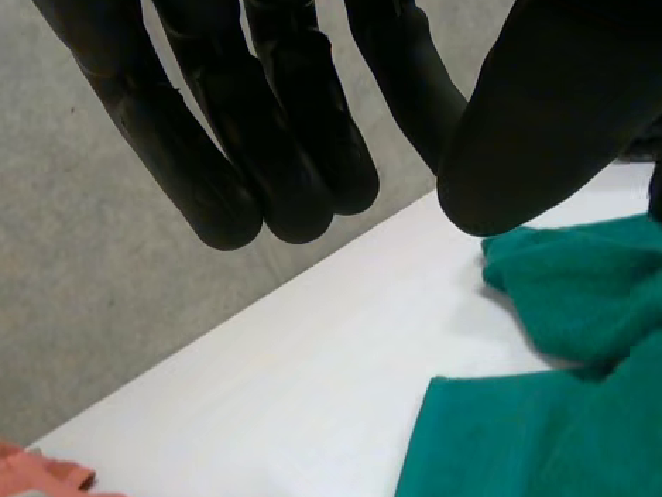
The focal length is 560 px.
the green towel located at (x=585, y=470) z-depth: 0.32 m.
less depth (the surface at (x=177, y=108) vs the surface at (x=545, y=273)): The surface at (x=177, y=108).
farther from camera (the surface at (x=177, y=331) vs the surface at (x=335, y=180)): The surface at (x=177, y=331).
